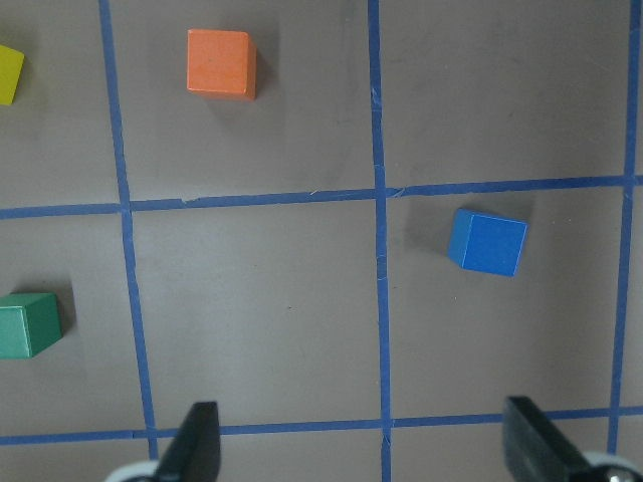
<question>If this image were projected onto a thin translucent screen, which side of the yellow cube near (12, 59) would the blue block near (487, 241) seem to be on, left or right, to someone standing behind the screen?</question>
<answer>left</answer>
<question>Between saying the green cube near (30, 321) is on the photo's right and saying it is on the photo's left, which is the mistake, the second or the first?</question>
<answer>the first</answer>
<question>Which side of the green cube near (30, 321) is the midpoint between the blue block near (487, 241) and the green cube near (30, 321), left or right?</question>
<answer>right</answer>
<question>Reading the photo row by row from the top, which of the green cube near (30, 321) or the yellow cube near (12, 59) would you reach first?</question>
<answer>the yellow cube</answer>
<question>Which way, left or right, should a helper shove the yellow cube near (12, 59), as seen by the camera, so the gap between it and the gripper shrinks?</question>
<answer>right</answer>
